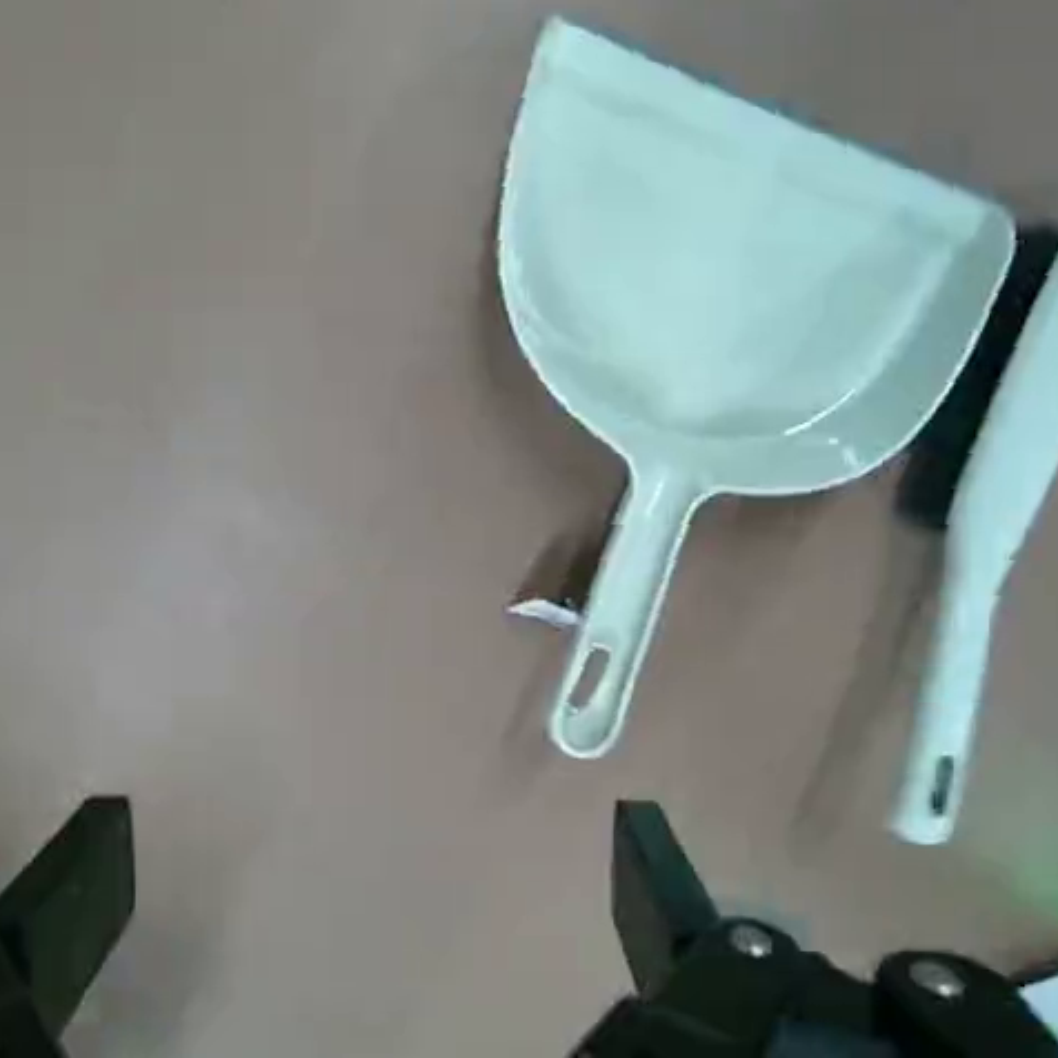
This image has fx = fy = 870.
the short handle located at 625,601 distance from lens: 38.6 cm
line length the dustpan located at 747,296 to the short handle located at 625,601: 15.8 cm
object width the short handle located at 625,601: 3.1 cm
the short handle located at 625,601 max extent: 13.0 cm
